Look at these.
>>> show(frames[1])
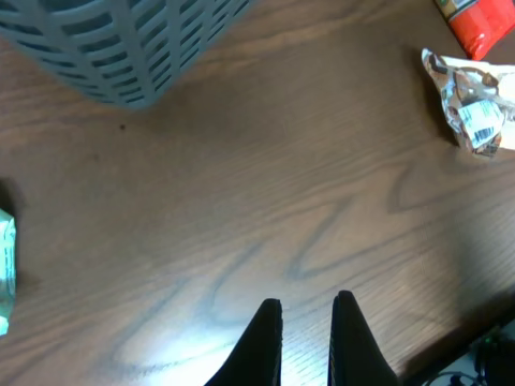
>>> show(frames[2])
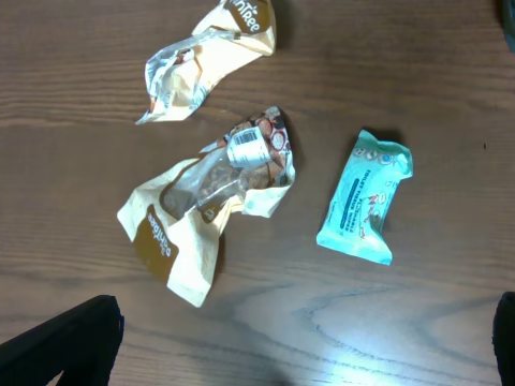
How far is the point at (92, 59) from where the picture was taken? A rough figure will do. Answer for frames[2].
~46cm
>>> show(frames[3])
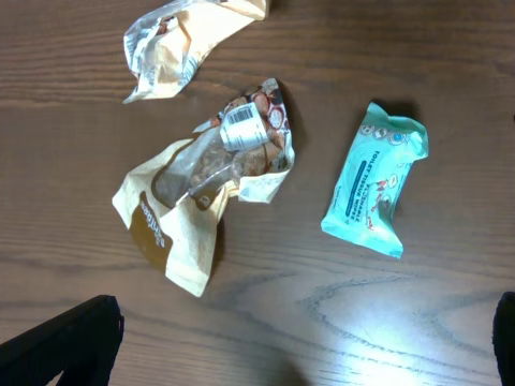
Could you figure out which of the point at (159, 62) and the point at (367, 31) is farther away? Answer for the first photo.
the point at (367, 31)
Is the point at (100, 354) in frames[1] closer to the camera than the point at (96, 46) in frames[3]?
yes
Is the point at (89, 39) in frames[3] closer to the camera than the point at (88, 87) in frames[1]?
no
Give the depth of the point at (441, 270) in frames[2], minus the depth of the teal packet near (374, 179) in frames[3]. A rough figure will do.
6cm
